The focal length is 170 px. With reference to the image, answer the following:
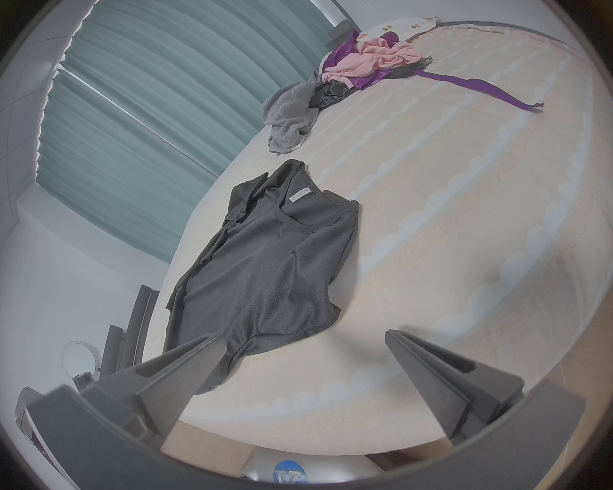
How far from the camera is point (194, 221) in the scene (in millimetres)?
982

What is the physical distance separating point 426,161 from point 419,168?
0.012 meters

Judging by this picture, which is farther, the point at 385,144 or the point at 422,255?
the point at 385,144

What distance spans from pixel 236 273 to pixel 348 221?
0.193 metres

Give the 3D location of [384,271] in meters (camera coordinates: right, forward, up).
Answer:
(0.059, 0.125, -0.020)

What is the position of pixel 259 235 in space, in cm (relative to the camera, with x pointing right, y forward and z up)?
(-7.4, 26.6, 1.5)

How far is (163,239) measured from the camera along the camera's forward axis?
187.8 centimetres

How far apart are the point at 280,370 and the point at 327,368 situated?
0.164ft

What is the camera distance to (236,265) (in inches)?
10.54

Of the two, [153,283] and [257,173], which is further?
[153,283]

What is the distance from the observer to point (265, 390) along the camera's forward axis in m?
0.134

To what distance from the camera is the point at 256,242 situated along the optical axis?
10.46 inches

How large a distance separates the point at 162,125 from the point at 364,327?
1.952 meters

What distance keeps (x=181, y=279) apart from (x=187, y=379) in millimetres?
510

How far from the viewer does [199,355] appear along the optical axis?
6.3 cm

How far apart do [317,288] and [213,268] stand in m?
0.304

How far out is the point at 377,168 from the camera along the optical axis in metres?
0.180

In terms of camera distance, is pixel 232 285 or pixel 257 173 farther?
pixel 257 173

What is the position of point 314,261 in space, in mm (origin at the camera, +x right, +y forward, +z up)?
(7, 147, -14)

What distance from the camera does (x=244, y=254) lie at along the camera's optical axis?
27.5 cm

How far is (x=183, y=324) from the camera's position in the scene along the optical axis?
0.334 meters

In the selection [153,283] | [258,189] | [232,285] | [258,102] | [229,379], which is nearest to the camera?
[229,379]

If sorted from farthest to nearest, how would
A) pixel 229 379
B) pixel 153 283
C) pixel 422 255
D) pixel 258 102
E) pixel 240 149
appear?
pixel 153 283 > pixel 240 149 > pixel 258 102 > pixel 229 379 > pixel 422 255
